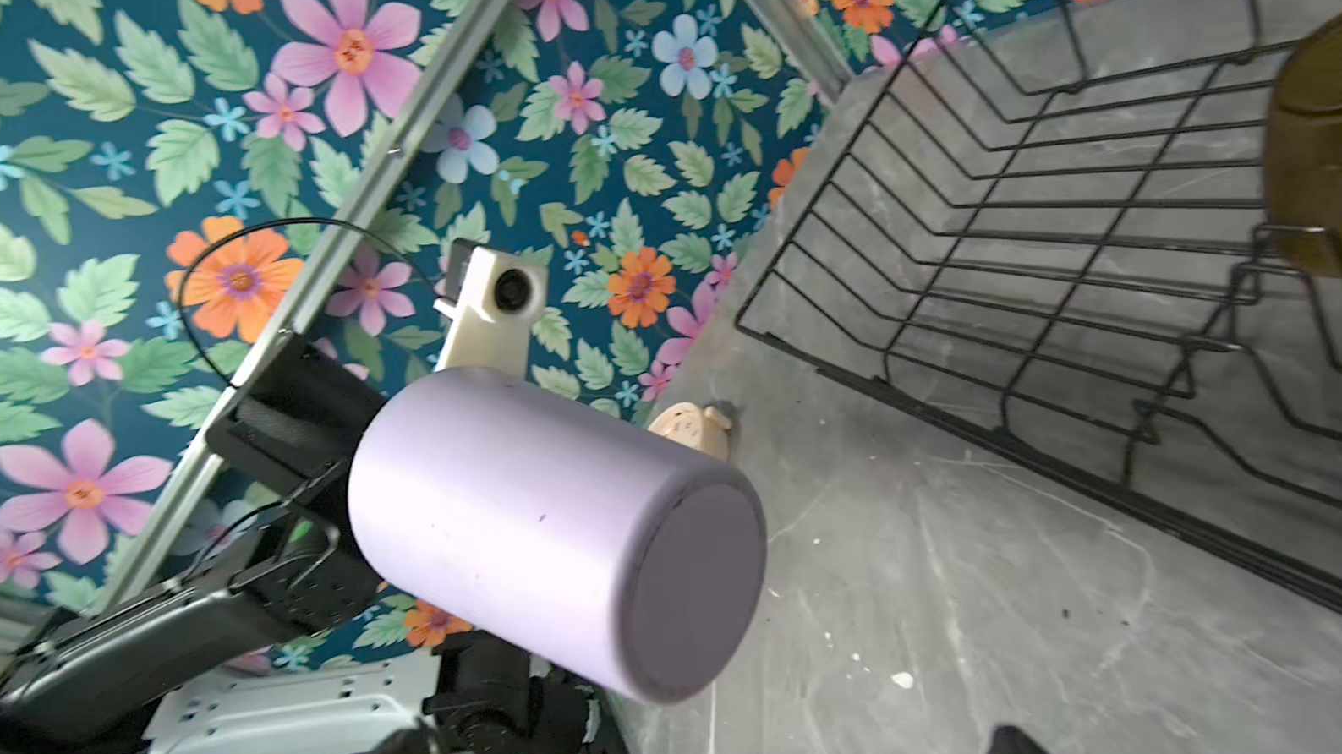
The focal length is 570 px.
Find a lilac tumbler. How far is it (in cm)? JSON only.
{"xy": [553, 523], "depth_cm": 14.3}
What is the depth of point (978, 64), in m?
0.569
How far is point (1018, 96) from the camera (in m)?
0.501
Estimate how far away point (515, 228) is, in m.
0.704
